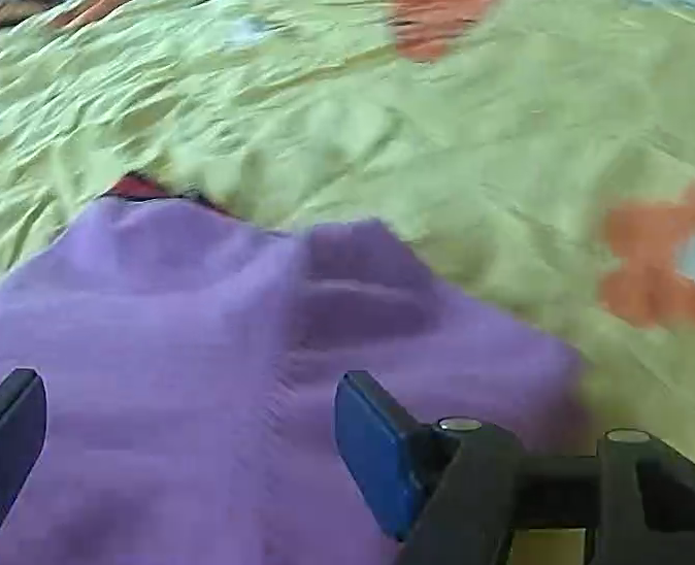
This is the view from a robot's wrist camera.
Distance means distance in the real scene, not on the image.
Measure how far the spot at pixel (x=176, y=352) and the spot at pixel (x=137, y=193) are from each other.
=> 14.7 cm
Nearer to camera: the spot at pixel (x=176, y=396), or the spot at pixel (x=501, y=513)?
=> the spot at pixel (x=501, y=513)
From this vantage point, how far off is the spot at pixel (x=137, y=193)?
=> 36.9 cm
